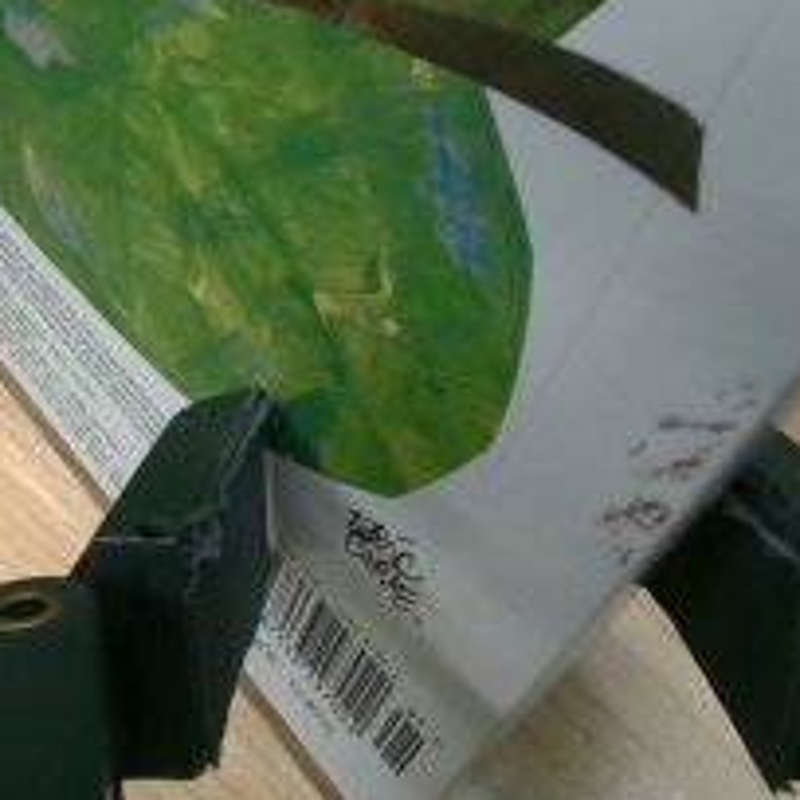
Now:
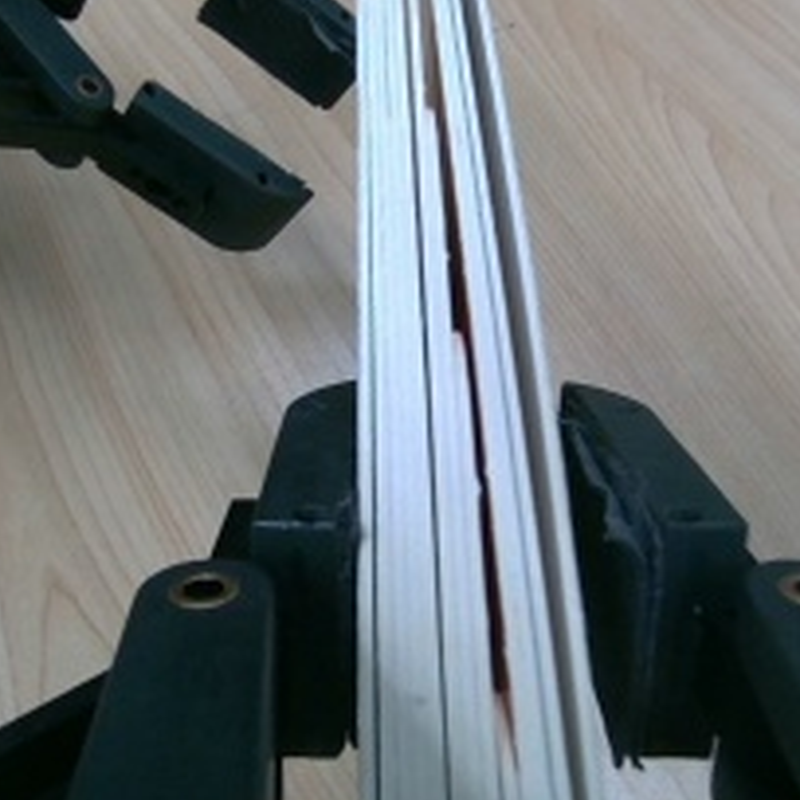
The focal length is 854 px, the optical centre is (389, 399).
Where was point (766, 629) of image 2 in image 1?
on the gripper
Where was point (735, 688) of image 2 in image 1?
on the gripper
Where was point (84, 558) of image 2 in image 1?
out of view
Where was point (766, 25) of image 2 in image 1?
out of view
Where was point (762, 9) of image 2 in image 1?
out of view
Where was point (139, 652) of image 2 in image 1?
on the gripper
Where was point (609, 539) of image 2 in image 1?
on the gripper
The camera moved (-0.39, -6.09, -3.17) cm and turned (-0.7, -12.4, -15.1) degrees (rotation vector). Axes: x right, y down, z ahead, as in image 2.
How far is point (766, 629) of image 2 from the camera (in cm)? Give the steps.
Match in image 1: it moves with the camera, so can't triangulate
Depth by eye ≈ 6.5 cm
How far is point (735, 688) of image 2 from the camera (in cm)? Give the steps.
Match in image 1: it moves with the camera, so can't triangulate
Depth by eye ≈ 7.2 cm
